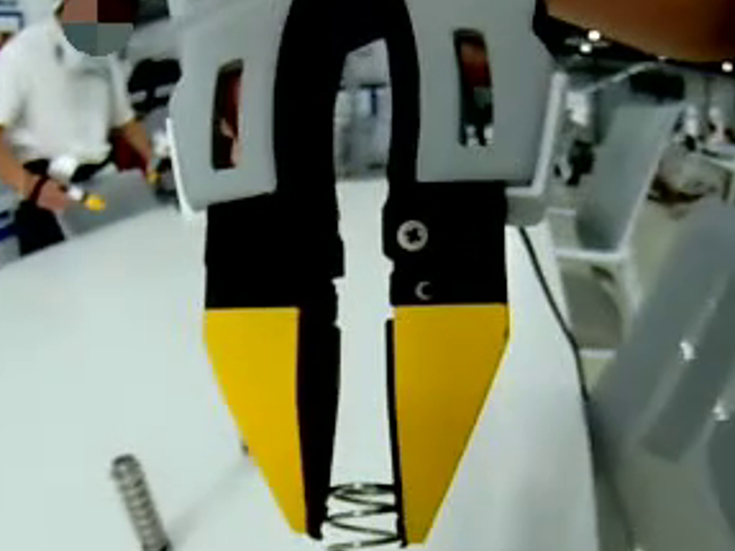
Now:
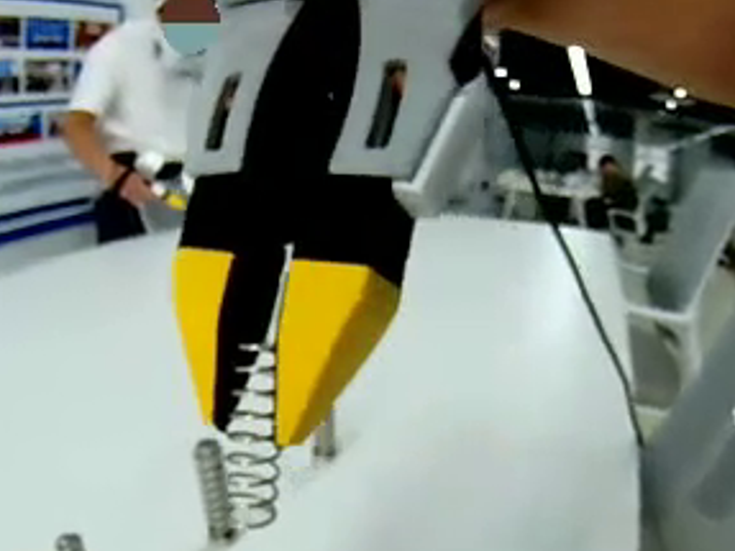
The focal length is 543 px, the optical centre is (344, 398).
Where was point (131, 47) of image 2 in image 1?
[33, 52]
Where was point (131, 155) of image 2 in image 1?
[44, 162]
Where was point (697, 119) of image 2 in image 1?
[614, 59]
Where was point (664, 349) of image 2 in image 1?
[601, 290]
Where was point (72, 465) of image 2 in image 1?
[5, 494]
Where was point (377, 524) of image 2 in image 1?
hidden
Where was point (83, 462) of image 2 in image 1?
[15, 490]
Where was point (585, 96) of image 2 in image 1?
hidden
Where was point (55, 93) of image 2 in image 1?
out of view
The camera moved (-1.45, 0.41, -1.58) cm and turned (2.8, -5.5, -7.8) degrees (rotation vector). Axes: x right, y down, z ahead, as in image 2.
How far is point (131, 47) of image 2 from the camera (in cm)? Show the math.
Match in image 1: (33, 52)
Lens distortion: too large to triangulate
Depth by eye ≈ 123.6 cm
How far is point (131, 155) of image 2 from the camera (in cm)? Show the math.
Match in image 1: (44, 162)
Lens distortion: too large to triangulate
Depth by eye ≈ 139.1 cm
